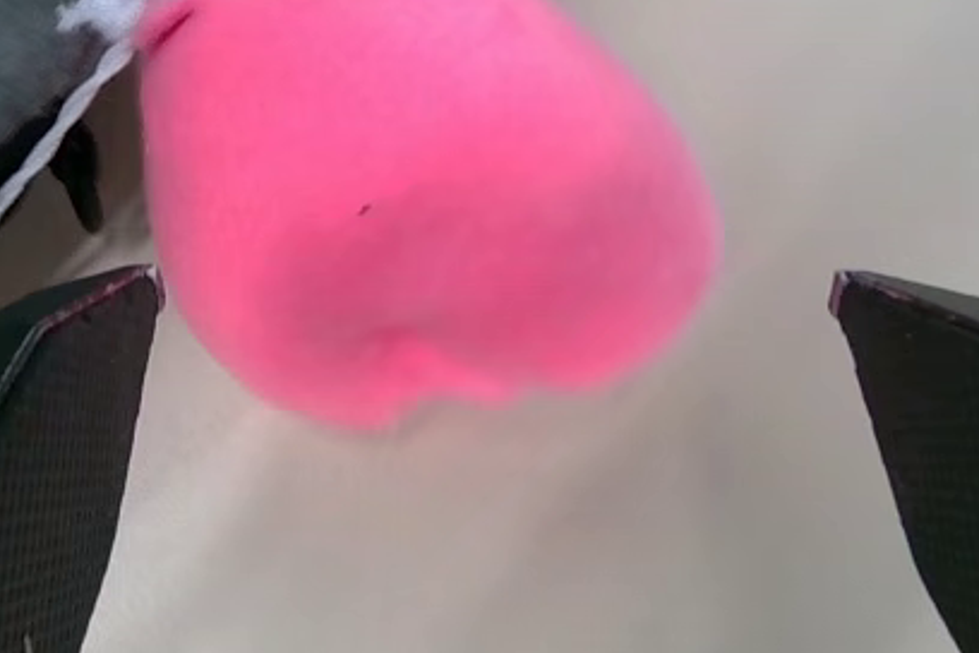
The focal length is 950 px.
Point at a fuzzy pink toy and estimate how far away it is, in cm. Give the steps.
Location: (418, 159)
Endpoints: (191, 327), (557, 9)
Size in pixels = sqrt((557 - 191)^2 + (327 - 9)^2) = 485 px
Actual size ≈ 6.6 cm
Distance = focal length * actual size / size in pixels = 950 * 6.6 / 485 = 12.9 cm
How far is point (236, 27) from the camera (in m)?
0.121
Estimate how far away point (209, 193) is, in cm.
12.0
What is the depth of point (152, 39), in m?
0.133
